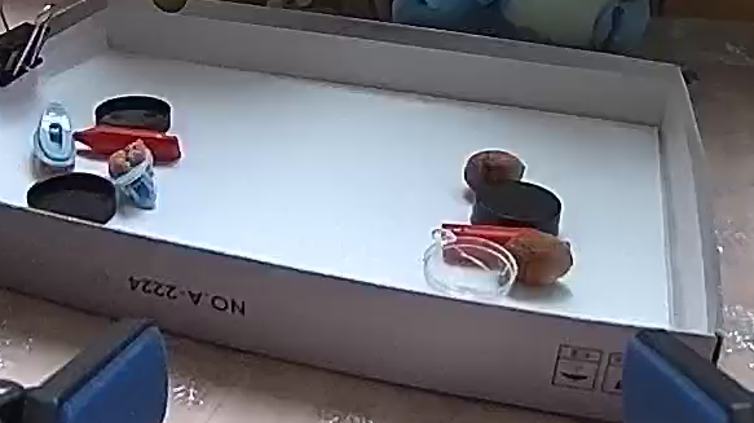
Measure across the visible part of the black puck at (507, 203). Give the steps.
Actual size: about 3.3 cm
Edge pixels: (474, 199), (560, 211)
Apparent size = sqrt((560 - 474)^2 + (211 - 199)^2) = 87 px
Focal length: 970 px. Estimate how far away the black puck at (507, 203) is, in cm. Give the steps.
Depth = focal length * actual size / apparent size = 970 * 3.3 / 87 = 36.8 cm
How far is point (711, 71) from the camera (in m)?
0.54
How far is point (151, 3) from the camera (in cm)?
50.3
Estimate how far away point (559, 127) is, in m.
0.46
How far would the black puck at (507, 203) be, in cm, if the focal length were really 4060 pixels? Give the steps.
Depth = focal length * actual size / apparent size = 4060 * 3.3 / 87 = 154.0 cm
